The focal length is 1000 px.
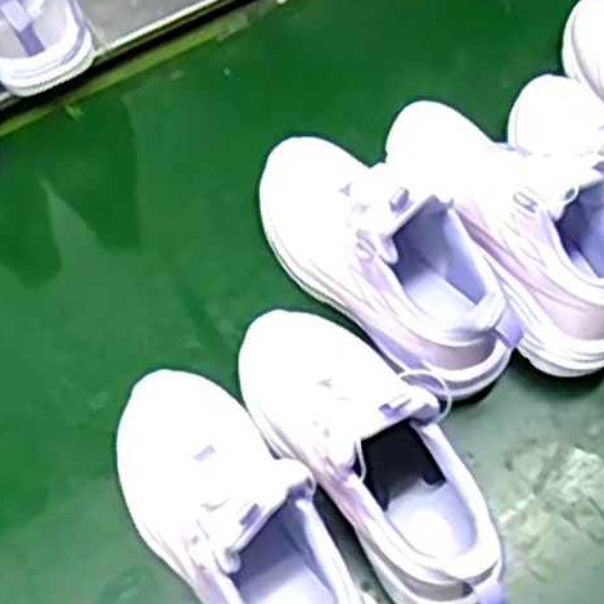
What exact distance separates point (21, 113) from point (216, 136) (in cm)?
14.7

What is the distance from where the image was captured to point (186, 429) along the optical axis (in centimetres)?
58.4

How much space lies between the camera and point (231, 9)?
0.804 meters

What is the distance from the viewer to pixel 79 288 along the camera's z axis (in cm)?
70.7

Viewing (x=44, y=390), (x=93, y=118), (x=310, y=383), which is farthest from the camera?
(x=93, y=118)

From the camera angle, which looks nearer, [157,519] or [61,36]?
[157,519]

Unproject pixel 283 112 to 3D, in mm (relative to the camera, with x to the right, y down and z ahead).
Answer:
(-14, -147, 771)

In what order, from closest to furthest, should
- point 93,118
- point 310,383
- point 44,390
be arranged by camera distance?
point 310,383 → point 44,390 → point 93,118

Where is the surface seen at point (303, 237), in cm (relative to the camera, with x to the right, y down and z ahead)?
(0.2, -4.4, 67.0)

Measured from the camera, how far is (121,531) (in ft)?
2.022

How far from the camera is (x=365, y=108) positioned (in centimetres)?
77.9

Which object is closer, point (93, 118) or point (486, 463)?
point (486, 463)

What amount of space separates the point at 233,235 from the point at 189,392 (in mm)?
143

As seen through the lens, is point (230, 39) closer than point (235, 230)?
No

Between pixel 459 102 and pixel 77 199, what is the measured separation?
30.0 centimetres

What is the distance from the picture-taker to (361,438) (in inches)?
20.10

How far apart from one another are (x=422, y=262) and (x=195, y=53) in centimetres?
26.6

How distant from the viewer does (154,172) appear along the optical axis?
73.8cm

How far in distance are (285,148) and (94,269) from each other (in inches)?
6.21

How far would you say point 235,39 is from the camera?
0.797 m

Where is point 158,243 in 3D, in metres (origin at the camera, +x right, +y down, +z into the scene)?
(-0.101, -0.042, 0.718)

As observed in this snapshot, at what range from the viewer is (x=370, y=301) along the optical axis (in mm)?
630

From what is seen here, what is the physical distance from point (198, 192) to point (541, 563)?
1.144 feet
